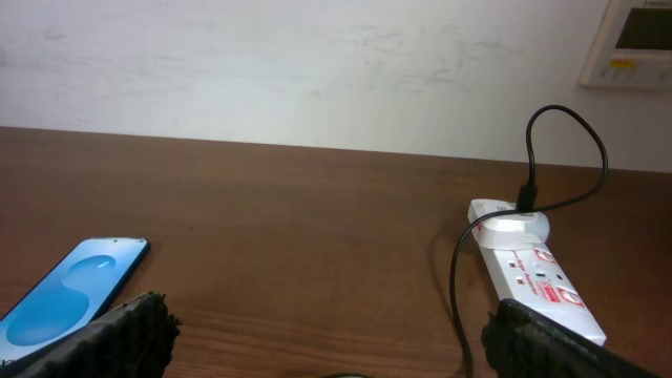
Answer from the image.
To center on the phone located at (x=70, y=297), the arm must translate left.
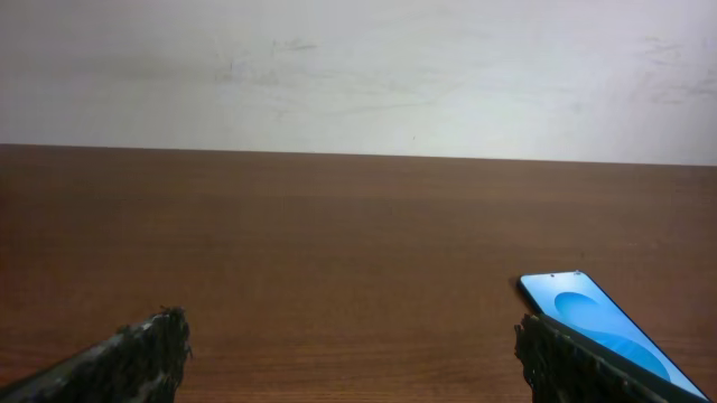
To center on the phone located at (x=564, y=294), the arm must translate right.
